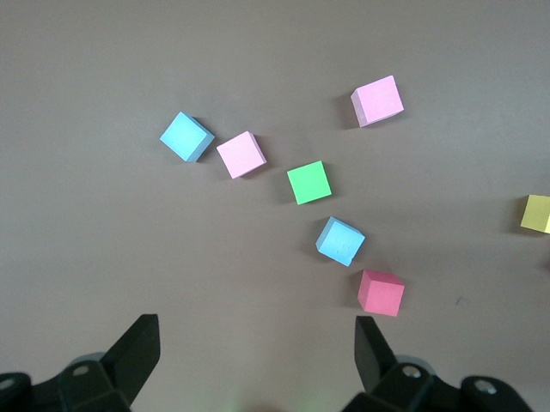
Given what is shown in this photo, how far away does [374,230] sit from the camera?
63.2 cm

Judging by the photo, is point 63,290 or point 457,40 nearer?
point 457,40

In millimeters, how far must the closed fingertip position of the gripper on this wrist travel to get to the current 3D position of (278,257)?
484

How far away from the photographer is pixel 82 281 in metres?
0.673

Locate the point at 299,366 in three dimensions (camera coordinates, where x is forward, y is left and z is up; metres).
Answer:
(0.675, -0.044, -0.319)

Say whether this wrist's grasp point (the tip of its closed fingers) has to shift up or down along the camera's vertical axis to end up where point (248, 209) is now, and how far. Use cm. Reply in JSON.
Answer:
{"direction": "up", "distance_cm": 6.2}

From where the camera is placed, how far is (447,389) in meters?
0.105

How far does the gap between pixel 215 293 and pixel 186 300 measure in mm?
62

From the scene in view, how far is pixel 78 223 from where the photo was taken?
0.656 m

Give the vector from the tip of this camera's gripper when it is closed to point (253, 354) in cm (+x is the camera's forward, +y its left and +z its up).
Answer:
(51.2, 4.0, -23.4)

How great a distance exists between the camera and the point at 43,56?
61.6cm

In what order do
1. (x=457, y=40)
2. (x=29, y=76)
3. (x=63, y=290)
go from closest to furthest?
(x=457, y=40)
(x=29, y=76)
(x=63, y=290)

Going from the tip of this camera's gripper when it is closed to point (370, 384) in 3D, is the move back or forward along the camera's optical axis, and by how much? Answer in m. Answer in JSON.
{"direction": "back", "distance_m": 0.039}

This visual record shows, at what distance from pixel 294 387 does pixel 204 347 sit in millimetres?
202

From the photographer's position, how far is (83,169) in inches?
25.25

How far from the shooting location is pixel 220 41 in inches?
23.59

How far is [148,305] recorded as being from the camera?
673 mm

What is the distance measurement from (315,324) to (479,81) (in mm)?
543

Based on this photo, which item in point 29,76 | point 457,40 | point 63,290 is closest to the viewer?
point 457,40

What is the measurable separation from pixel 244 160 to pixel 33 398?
48.5 cm

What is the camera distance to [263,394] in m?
0.687

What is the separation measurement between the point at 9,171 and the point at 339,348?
0.740 meters

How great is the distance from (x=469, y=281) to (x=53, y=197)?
0.827 meters

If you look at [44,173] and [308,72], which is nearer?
[308,72]

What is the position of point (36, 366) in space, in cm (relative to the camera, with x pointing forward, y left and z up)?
(70.3, 51.3, -33.3)

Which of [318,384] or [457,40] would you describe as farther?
[318,384]

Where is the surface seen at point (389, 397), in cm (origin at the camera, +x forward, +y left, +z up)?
(8.9, -3.0, -5.1)
